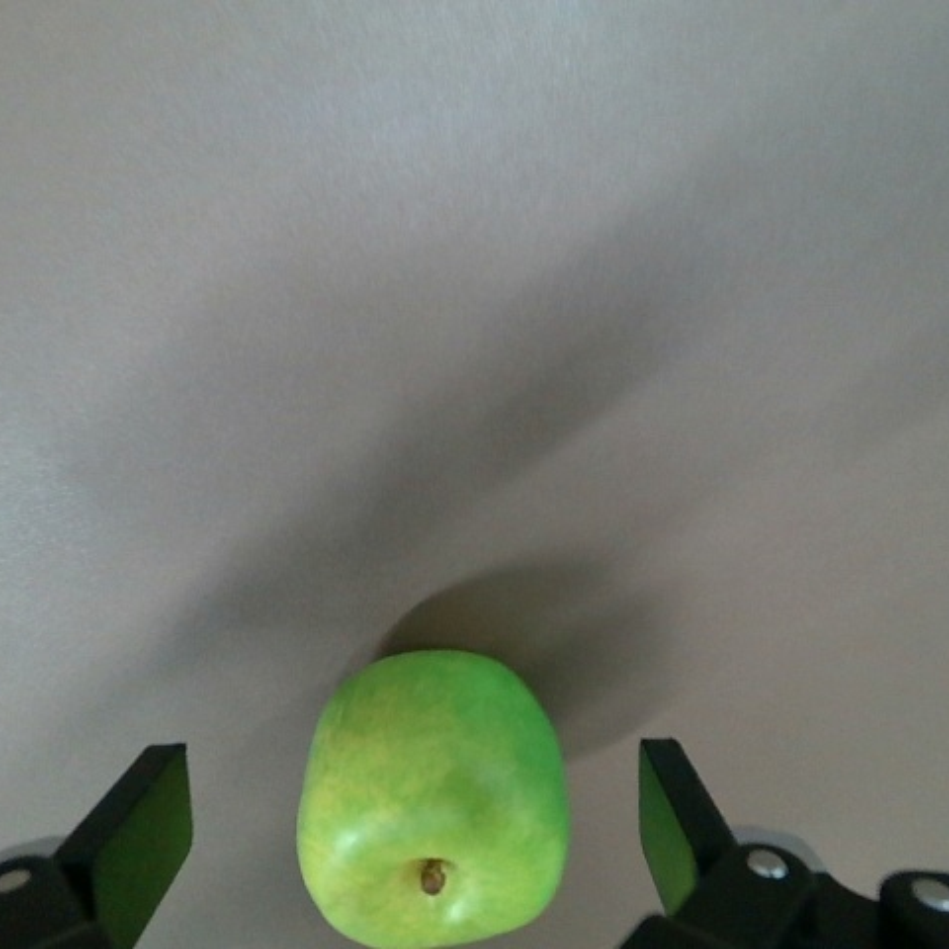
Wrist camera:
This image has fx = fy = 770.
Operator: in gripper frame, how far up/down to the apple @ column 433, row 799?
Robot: down 1.1 inches
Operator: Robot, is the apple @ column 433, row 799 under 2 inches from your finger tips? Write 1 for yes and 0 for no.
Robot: 1
